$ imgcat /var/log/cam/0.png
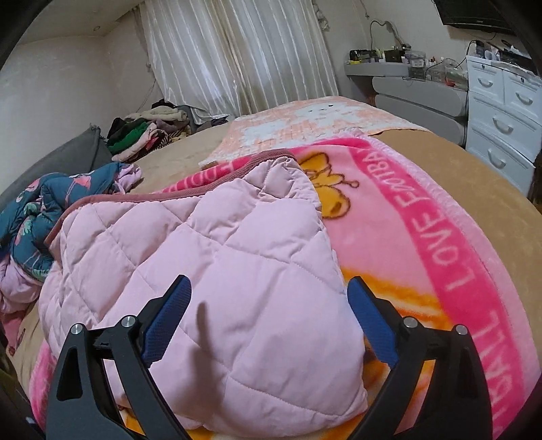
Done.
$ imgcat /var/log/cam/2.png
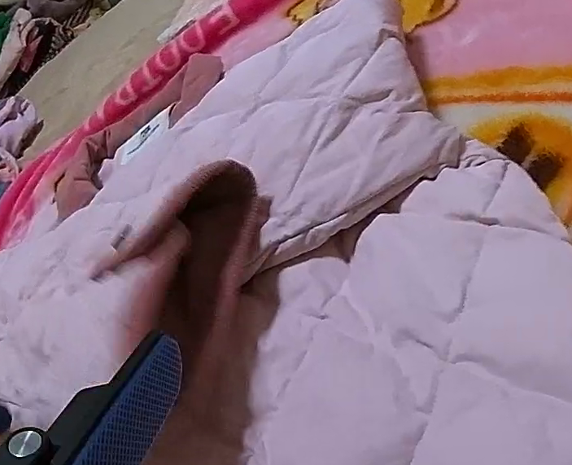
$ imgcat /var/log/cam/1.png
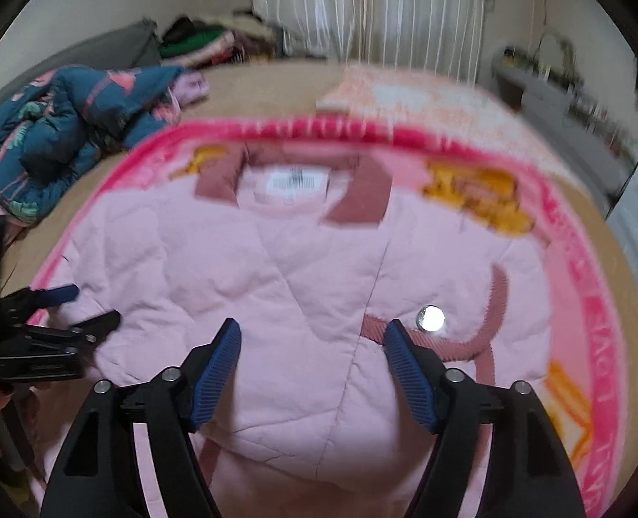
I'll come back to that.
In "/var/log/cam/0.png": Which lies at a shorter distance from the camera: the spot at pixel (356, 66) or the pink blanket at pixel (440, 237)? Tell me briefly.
Pretty sure it's the pink blanket at pixel (440, 237).
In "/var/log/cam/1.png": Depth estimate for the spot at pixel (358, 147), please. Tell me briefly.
I'd estimate 380 millimetres.
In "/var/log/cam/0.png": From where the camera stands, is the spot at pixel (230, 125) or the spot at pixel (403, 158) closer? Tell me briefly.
The spot at pixel (403, 158).
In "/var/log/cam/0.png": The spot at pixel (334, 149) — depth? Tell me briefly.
423 millimetres from the camera.
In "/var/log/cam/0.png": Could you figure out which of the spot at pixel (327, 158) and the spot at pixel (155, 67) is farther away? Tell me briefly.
That would be the spot at pixel (155, 67).
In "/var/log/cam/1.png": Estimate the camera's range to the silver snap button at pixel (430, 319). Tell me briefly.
Maybe 142 millimetres.
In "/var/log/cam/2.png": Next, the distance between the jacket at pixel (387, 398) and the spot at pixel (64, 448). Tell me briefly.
133 millimetres
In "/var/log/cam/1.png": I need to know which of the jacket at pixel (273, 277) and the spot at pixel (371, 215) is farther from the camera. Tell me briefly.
The spot at pixel (371, 215) is the farther one.
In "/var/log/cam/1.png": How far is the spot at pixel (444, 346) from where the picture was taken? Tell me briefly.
132 millimetres.
